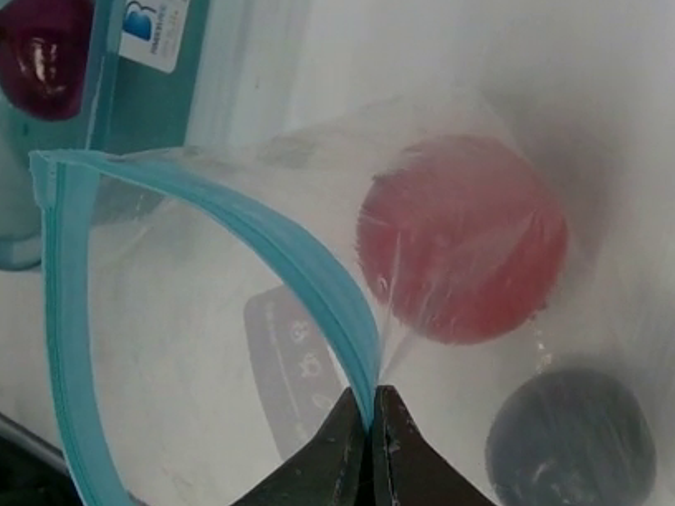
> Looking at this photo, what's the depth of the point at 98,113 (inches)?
around 12.4 inches
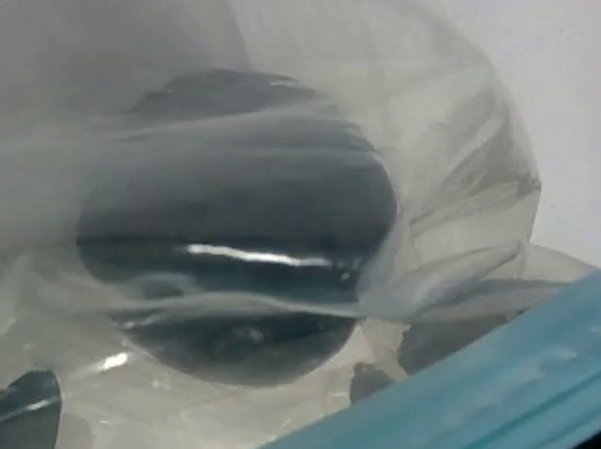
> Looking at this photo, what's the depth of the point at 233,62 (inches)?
around 6.8 inches
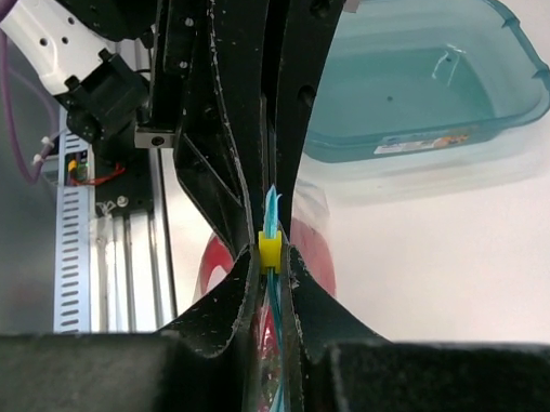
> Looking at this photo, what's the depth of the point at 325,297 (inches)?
around 3.9 inches
